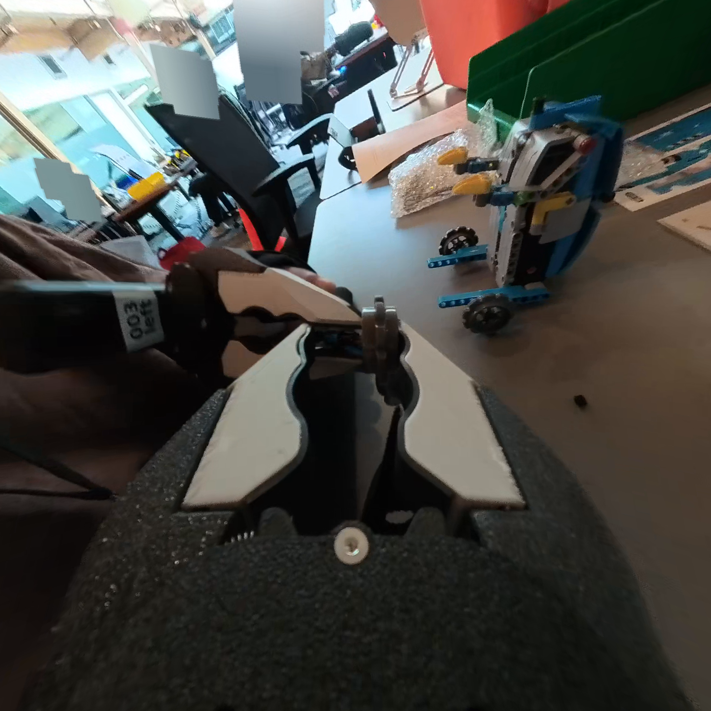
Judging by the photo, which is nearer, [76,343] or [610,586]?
[610,586]

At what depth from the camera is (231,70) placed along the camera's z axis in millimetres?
4148

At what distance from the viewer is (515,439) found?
0.076 metres

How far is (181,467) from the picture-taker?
0.228ft

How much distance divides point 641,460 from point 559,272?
152mm

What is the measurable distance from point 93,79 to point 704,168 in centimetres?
750.8

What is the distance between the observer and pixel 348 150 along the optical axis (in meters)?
0.671

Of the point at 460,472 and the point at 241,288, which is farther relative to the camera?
the point at 241,288

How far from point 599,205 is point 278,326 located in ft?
0.783

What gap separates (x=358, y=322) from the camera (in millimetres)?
138

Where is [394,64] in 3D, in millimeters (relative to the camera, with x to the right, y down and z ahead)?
(282, -2103, 2157)

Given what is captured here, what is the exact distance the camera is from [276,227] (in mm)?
1257

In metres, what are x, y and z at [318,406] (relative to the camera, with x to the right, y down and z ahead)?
(-0.032, 0.045, 0.260)

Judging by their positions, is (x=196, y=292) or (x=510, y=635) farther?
(x=196, y=292)

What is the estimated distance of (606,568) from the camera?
0.052m

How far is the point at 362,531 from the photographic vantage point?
5.8cm

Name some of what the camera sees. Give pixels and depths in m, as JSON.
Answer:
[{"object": "blue-and-white robot model", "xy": [550, 215], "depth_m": 0.205}, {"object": "grey gear wheel", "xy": [379, 331], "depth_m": 0.124}, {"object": "bubble-wrap bag", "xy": [423, 188], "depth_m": 0.436}, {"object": "table", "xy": [577, 384], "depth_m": 0.201}, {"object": "blue beam", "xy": [338, 340], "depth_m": 0.145}, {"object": "green bin", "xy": [577, 65], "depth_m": 0.315}]

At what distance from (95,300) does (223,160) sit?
1.186m
